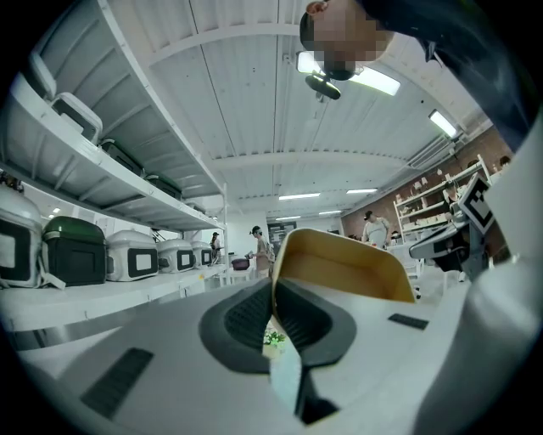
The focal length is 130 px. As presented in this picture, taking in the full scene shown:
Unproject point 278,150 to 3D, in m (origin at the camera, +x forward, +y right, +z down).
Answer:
(2.254, 0.140, -1.224)

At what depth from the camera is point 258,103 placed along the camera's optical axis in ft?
4.298

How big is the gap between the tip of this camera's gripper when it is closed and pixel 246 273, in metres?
2.348

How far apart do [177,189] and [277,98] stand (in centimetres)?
155.5

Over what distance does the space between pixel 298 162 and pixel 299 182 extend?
121.1 centimetres

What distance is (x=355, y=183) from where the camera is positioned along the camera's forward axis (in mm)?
3806

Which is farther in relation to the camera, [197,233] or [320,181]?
[320,181]

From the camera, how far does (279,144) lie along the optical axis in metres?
2.098

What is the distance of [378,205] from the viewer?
443.9 cm

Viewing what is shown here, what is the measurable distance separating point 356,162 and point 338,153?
54.0 cm

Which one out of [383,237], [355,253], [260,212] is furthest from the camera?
[260,212]

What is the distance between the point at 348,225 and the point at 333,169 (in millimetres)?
4267

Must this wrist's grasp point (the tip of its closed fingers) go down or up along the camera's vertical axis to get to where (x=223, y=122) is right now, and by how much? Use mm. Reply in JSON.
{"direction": "up", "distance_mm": 1377}

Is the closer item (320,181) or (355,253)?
(355,253)

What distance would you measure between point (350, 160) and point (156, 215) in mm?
3225

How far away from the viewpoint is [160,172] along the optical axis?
0.872 meters

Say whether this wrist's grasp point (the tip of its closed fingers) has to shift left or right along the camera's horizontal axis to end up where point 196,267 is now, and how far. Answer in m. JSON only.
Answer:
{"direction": "left", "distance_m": 0.620}

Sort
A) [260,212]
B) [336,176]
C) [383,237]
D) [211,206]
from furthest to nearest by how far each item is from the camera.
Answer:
[260,212] > [211,206] > [336,176] > [383,237]

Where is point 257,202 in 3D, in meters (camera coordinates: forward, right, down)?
(4.532, -0.496, -0.464)

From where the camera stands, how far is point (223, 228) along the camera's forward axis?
1314mm

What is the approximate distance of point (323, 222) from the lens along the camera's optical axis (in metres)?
5.655

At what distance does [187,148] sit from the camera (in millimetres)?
699

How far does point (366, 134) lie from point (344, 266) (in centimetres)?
284.2

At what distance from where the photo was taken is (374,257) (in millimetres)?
136

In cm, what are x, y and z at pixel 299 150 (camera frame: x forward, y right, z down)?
(227.8, 53.6, -125.1)

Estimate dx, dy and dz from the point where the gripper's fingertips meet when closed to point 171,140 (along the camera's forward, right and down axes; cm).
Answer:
(49.7, -62.9, -52.2)
